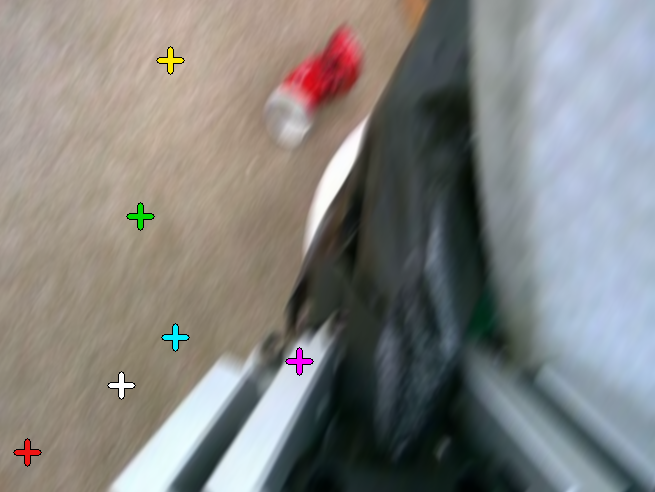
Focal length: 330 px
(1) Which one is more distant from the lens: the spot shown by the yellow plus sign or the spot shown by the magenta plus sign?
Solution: spot shown by the yellow plus sign
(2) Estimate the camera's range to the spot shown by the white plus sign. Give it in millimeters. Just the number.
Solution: 298
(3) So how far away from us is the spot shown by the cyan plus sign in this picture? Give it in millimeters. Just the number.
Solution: 318
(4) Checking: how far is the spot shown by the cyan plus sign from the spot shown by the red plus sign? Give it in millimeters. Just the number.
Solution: 127
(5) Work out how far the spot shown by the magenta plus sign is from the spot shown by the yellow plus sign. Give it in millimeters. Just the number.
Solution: 391
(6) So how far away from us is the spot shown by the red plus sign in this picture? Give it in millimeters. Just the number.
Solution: 270
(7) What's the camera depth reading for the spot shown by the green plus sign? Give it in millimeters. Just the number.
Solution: 334
